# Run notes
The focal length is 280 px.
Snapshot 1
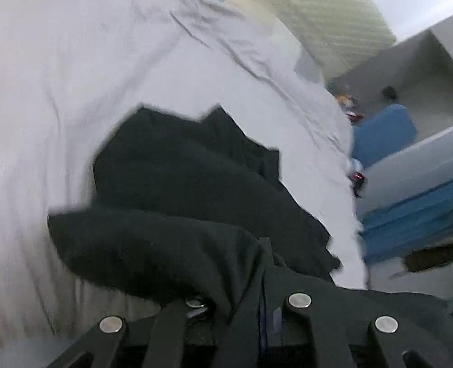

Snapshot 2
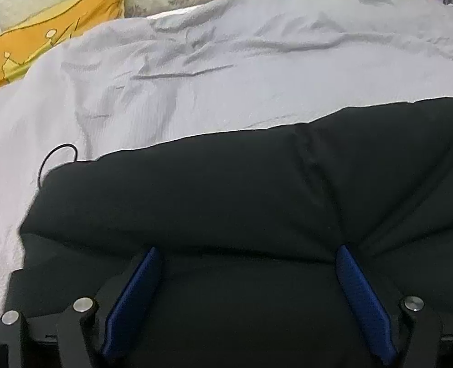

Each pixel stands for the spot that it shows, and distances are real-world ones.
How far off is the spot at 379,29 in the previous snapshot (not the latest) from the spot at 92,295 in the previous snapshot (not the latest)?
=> Somewhere around 1.638 meters.
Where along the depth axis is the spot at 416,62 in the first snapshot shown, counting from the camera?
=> Maybe 1.325 meters.
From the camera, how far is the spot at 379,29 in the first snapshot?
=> Its depth is about 1.181 meters.
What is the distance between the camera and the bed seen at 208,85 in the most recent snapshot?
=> I'd estimate 0.431 meters.
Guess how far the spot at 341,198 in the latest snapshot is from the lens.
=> The depth is 0.116 meters.
